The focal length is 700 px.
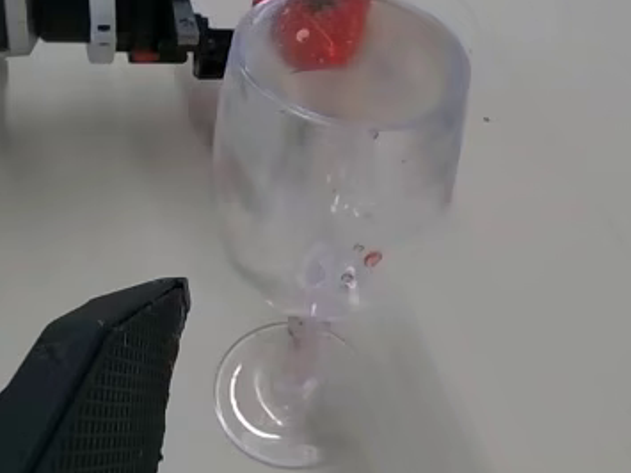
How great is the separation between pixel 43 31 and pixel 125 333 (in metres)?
0.279

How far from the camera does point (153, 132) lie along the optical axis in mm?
391

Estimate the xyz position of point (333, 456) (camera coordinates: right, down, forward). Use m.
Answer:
(0.007, 0.090, 0.288)

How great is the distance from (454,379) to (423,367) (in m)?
0.015

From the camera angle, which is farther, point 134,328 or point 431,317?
point 431,317

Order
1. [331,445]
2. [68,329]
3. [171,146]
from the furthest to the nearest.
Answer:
[171,146]
[331,445]
[68,329]

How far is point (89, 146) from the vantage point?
38.1 centimetres

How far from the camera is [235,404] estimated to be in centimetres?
29.7

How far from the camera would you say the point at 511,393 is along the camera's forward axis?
0.314m

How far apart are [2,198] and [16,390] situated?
1.027ft

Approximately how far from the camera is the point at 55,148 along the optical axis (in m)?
0.378

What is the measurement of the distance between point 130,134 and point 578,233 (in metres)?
0.252

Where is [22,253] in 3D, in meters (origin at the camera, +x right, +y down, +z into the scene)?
(-0.137, 0.008, 0.335)

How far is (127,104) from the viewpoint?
0.403 m

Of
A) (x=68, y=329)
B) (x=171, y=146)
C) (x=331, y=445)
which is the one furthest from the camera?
(x=171, y=146)

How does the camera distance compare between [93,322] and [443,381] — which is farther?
[443,381]

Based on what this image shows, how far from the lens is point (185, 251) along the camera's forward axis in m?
0.343

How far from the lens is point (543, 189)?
0.398m

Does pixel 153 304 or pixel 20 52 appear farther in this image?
pixel 20 52

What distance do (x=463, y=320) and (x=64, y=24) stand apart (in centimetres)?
22.7

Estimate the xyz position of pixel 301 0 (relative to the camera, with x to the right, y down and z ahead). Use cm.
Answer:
(-0.4, -6.8, 20.1)

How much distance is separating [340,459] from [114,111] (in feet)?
0.760

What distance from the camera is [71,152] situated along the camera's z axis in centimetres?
37.7
